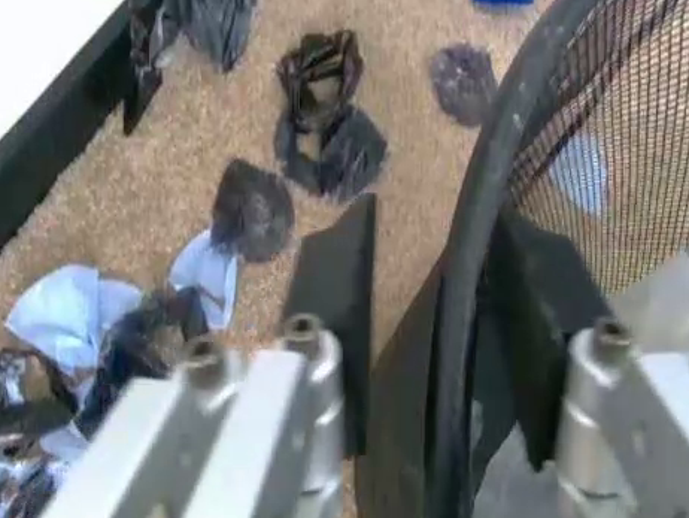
Can you tell me which is farther away, pixel column 330, row 356 or pixel column 398, row 170?
Answer: Pixel column 398, row 170.
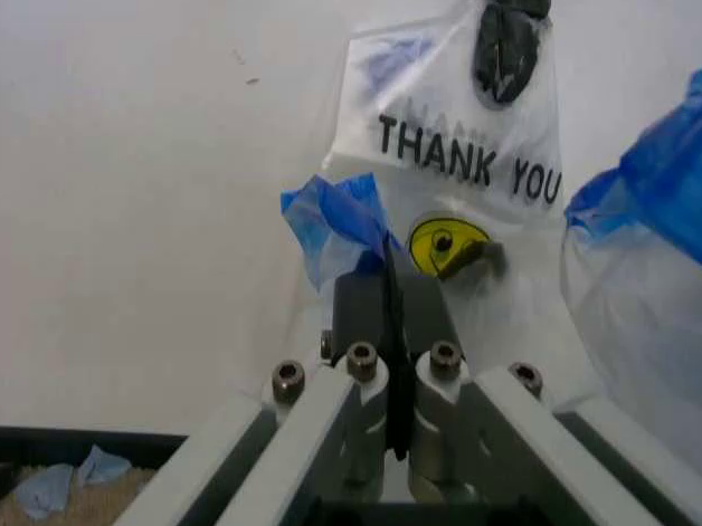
Can you tell me which is farther away, pixel column 130, row 211 or pixel column 266, row 322?
Answer: Pixel column 266, row 322.
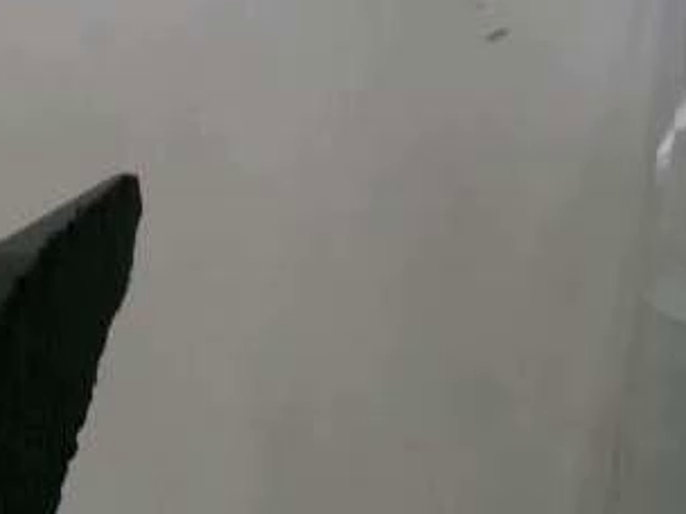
Can you tell me which is farther away, pixel column 113, row 224 or pixel column 310, row 10?
Answer: Pixel column 310, row 10.
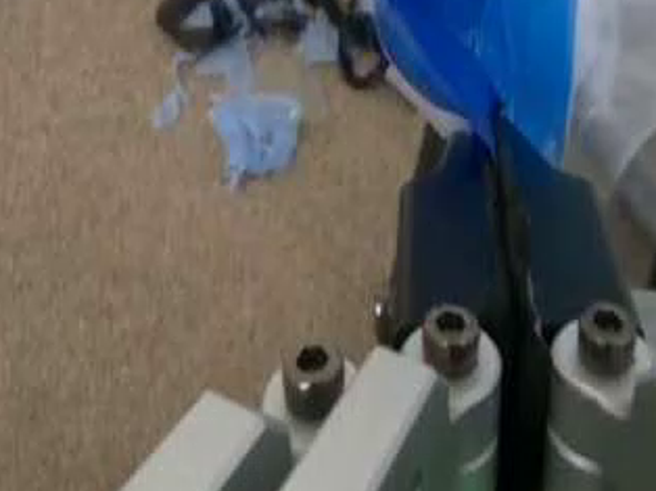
Can you tell me which is farther away, pixel column 295, row 450 or pixel column 120, row 197?
Answer: Pixel column 120, row 197.
